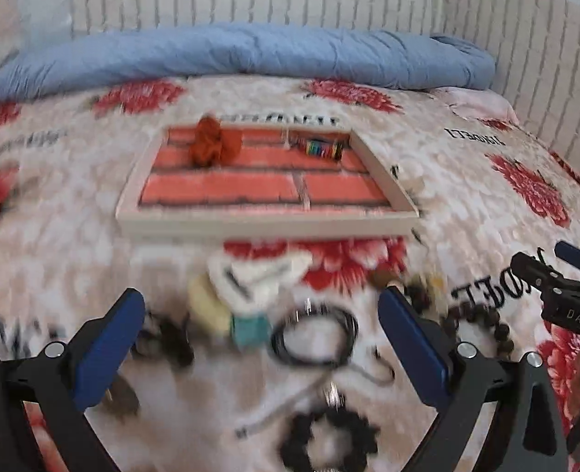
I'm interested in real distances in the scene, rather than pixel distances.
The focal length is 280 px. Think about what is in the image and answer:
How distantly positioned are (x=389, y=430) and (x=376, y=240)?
0.687 ft

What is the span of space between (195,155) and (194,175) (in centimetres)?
2.7

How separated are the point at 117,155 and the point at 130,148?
2.5cm

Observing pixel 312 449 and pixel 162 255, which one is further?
pixel 162 255

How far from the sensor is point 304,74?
2.514 ft

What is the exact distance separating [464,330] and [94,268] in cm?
37.5

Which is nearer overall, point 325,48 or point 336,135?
point 336,135

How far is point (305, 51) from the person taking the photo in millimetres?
734

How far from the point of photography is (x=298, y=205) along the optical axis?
339 mm

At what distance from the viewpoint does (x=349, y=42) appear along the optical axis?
78.2cm

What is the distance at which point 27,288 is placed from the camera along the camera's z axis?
0.631 ft

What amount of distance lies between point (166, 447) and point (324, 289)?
0.624 ft

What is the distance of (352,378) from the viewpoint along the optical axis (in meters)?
0.202

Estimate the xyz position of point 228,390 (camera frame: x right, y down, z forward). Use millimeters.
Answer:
(-42, 114, 184)

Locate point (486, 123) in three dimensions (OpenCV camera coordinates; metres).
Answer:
(0.718, -0.373, 0.783)

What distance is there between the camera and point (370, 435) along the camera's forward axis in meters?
0.154

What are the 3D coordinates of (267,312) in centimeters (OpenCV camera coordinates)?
(-1.8, 6.6, 23.8)

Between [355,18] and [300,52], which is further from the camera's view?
[355,18]

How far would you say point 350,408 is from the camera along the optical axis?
183 mm

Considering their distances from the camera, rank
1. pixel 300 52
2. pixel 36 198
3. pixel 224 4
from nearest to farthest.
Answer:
pixel 36 198 < pixel 300 52 < pixel 224 4

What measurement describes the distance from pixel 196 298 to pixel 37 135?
57.7cm

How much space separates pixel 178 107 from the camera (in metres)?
0.529

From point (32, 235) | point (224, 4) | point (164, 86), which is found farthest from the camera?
point (224, 4)
